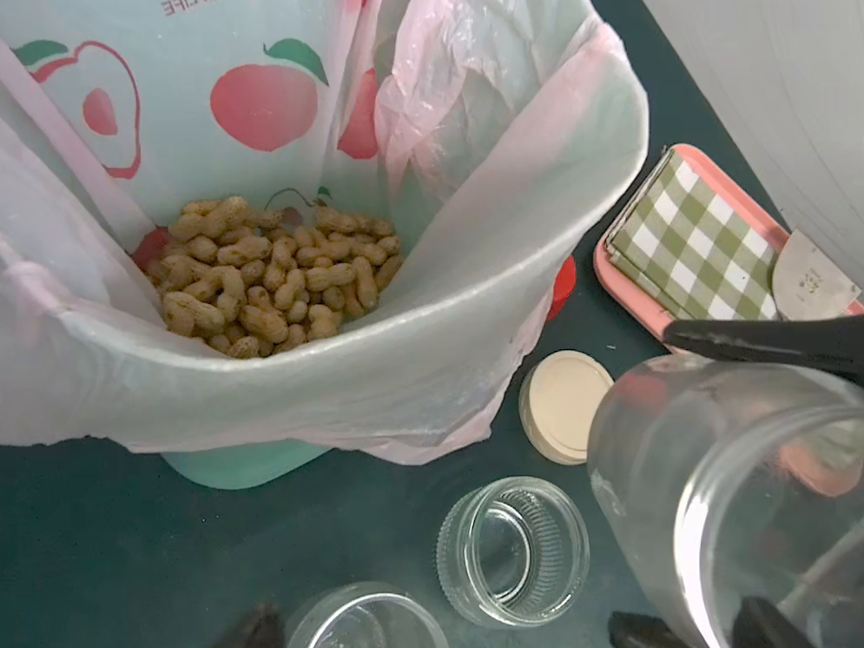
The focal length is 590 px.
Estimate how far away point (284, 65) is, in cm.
30.2
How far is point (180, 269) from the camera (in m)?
0.305
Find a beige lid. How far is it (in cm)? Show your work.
Location: (564, 388)
Edge pixels: (542, 455), (579, 351)
Size in pixels = sqrt((579 - 542)^2 + (455 - 351)^2) = 110 px
Actual size: about 8.1 cm
Depth = focal length * actual size / size in pixels = 590 * 8.1 / 110 = 43.4 cm
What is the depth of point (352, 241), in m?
0.370
